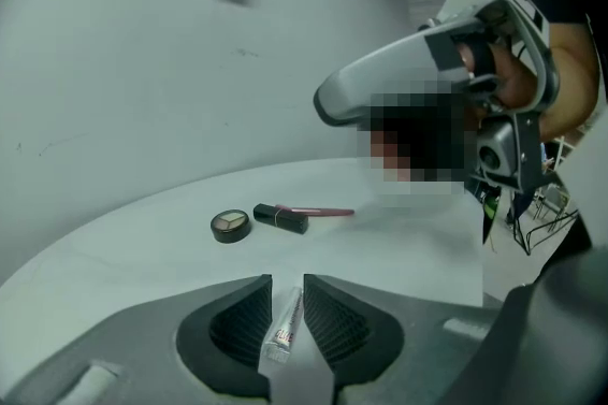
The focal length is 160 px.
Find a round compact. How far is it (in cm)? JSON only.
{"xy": [230, 226], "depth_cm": 18.8}
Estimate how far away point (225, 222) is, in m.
0.194
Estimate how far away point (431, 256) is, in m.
0.148
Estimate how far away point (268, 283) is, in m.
0.097
